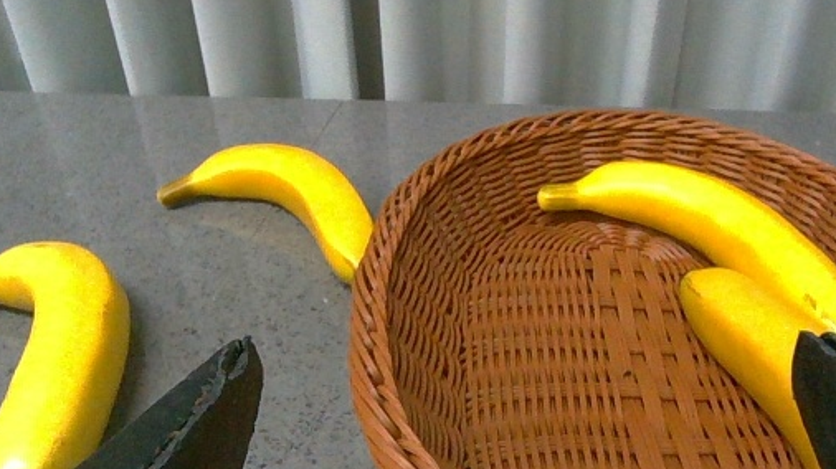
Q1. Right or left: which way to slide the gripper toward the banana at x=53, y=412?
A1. Looks like left.

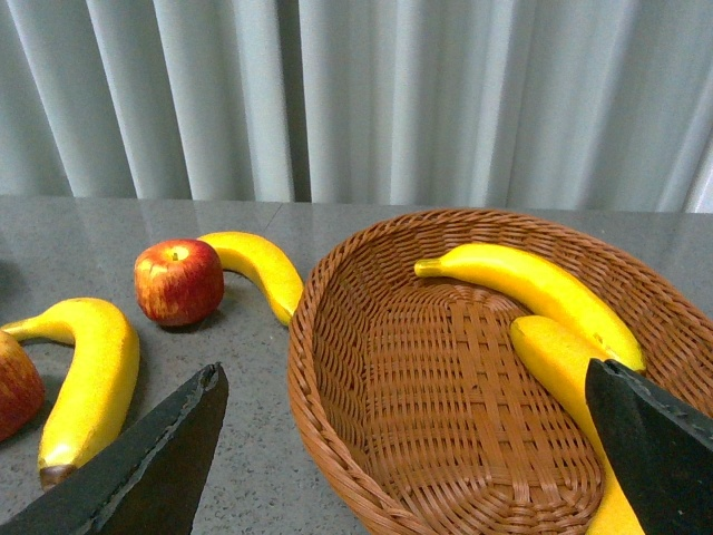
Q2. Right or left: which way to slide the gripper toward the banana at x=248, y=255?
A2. Looks like left.

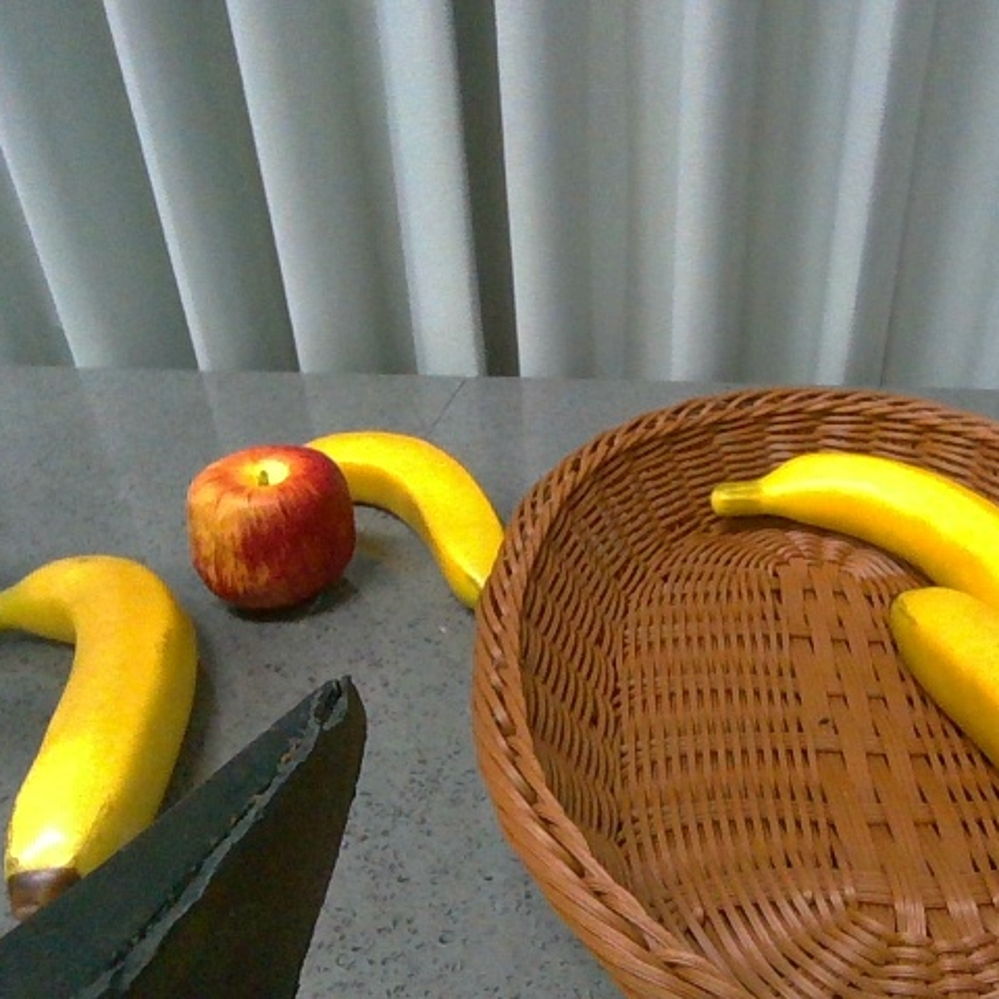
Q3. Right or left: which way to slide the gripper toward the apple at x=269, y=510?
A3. Looks like left.

